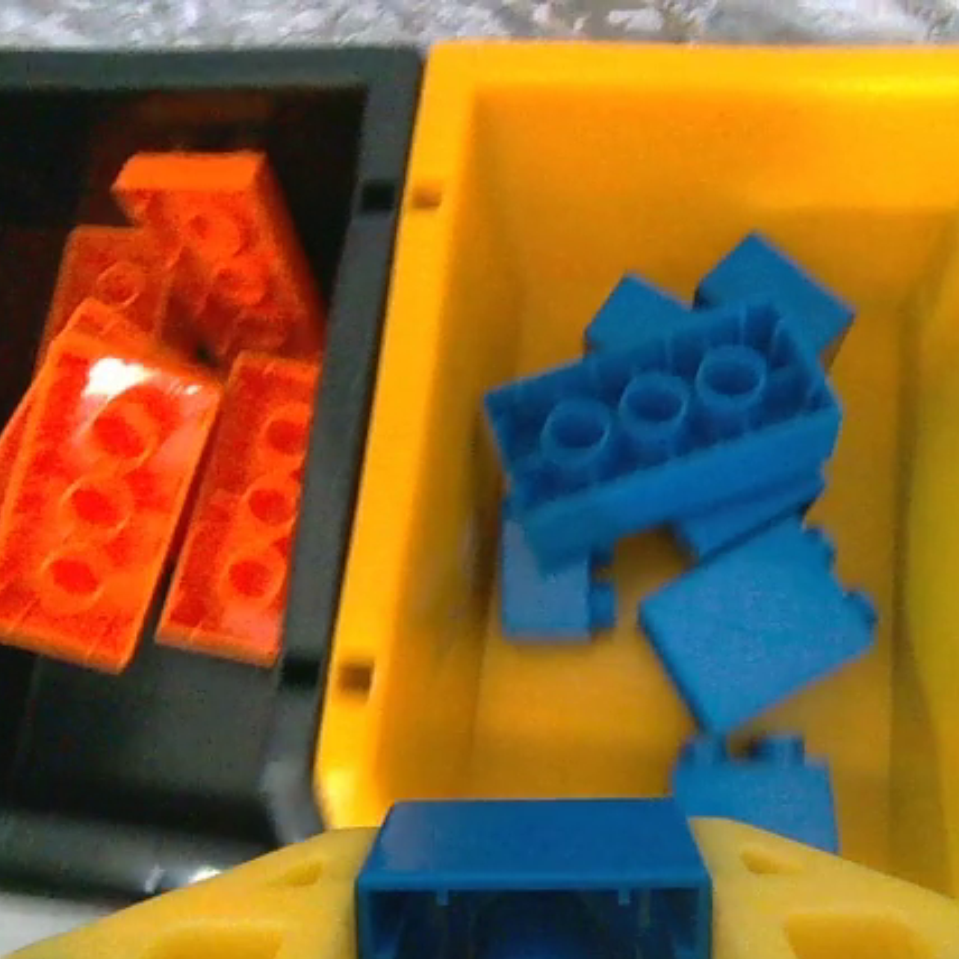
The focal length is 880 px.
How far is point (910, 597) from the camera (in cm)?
19.5
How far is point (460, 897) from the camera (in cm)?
8.2
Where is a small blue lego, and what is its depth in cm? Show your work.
Position in the image: (547, 606)
Edge pixels: (500, 576), (592, 576)
Span in pixels = 592 - 500 = 92 px
Actual span ≈ 2.0 cm
Distance from the camera = focal length · actual span / span in pixels = 880 · 2.0 / 92 = 19.1 cm
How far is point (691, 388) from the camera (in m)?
0.181
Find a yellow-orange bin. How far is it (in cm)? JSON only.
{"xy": [919, 173], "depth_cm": 17.5}
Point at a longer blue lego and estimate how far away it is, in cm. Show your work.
Position in the image: (621, 442)
Edge pixels: (510, 484), (818, 367)
Span in pixels = √((818 - 510)² + (484 - 367)²) = 329 px
Actual span ≈ 6.4 cm
Distance from the camera = focal length · actual span / span in pixels = 880 · 6.4 / 329 = 17.1 cm
